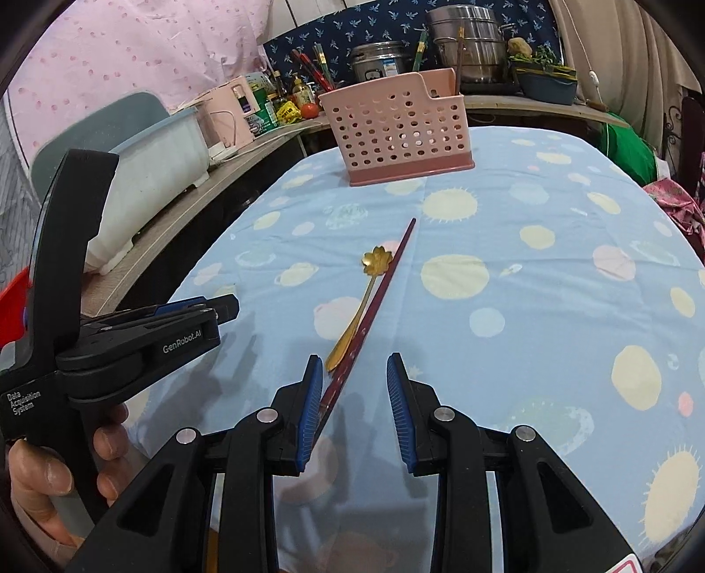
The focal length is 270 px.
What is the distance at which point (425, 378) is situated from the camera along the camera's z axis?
0.506 ft

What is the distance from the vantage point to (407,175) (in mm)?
347

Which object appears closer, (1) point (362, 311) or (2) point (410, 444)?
(2) point (410, 444)

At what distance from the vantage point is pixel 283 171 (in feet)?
2.587

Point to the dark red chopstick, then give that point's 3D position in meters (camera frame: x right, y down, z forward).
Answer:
(380,297), at (0.020, 0.001, 0.209)

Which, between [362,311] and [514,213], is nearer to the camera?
[362,311]

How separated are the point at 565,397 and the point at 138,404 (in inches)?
14.13

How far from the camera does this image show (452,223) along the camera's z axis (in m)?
0.249

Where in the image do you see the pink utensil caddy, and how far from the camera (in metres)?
(399, 132), 0.307 metres

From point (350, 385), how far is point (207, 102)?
0.907 metres

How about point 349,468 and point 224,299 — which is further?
point 224,299

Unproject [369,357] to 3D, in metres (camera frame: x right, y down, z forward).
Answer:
(0.010, 0.040, 0.176)

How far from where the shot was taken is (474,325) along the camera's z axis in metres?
0.168

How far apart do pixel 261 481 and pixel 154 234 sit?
462 millimetres

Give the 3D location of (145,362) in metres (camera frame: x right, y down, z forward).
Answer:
(-0.086, 0.027, 0.086)

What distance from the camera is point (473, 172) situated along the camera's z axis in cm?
31.1

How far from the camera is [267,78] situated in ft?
3.440

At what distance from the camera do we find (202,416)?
0.579 ft

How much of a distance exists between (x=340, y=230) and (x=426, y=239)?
0.327 feet
